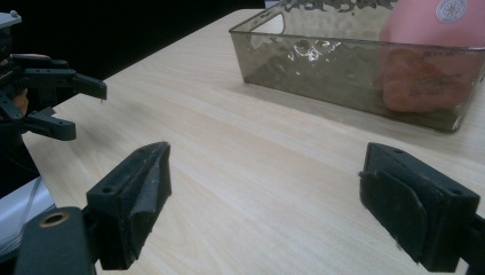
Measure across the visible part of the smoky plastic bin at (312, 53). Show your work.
Physical size ≈ 26.2 cm
Edges: (242, 21), (480, 82)
Size in the image = √((480 − 242)² + (82 − 21)²) = 246 px
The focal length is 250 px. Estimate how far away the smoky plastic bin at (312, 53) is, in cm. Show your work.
Distance from the camera = focal length × physical size / size in the image = 250 × 26.2 / 246 = 26.6 cm
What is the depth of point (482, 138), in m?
0.204
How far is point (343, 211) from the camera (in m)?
0.184
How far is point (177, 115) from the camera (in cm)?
34.5
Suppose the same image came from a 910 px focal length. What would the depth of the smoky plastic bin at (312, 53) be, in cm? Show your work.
Distance from the camera = focal length × physical size / size in the image = 910 × 26.2 / 246 = 96.9 cm
